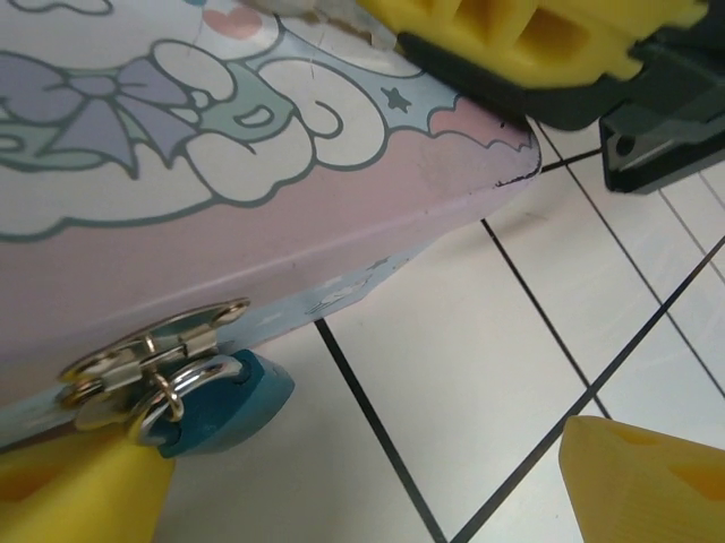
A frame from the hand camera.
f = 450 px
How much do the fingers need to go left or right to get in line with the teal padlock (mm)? Left: 24 millimetres
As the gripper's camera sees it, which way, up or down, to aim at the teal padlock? Up
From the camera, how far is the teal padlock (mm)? Approximately 89 millimetres
